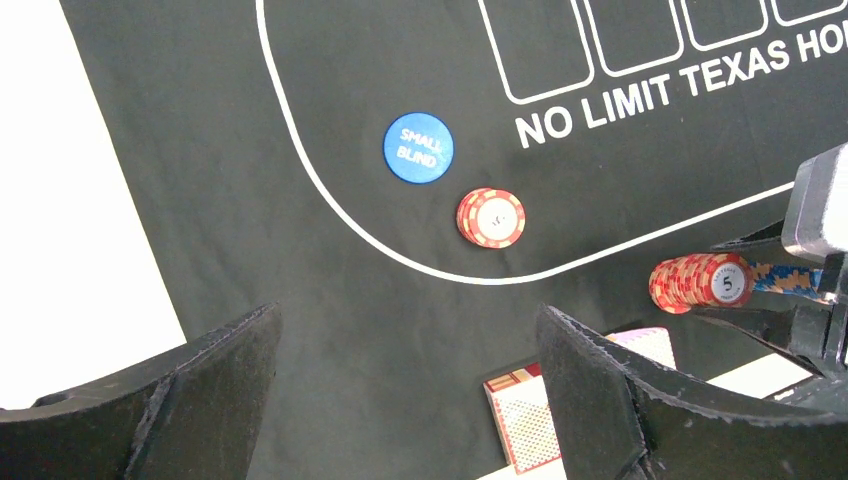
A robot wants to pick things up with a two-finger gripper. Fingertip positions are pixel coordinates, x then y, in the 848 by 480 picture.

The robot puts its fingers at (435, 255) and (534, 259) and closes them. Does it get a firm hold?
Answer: No

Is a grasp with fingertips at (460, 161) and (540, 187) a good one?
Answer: No

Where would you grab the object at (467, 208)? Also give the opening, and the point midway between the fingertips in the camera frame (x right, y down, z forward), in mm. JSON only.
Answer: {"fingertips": [[485, 173], [489, 260]], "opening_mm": 62, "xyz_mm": [41, -19, 307]}

